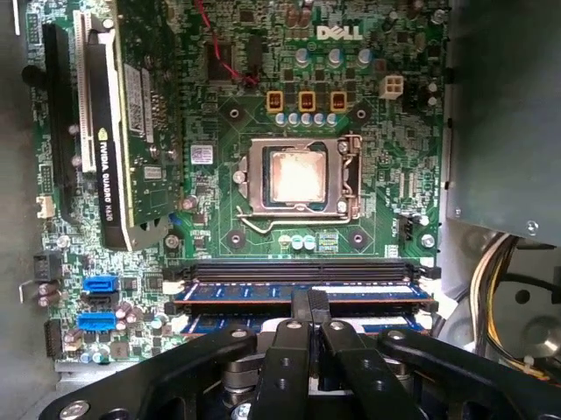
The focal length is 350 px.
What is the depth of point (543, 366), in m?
0.20
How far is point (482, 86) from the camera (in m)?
0.18
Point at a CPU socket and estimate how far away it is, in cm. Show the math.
Position in the image: (289, 178)
Edges: (239, 185), (359, 181)
Apparent size = sqrt((359 - 239)^2 + (185 - 181)^2) = 120 px
Physical size: about 7.3 cm
Depth = focal length * physical size / apparent size = 350 * 7.3 / 120 = 21.3 cm
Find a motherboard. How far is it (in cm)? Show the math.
Position in the image: (244, 131)
Edges: (38, 181), (439, 181)
Apparent size = 439 - 38 = 401 px
Physical size: about 24.5 cm
Depth = focal length * physical size / apparent size = 350 * 24.5 / 401 = 21.4 cm
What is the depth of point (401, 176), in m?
0.21
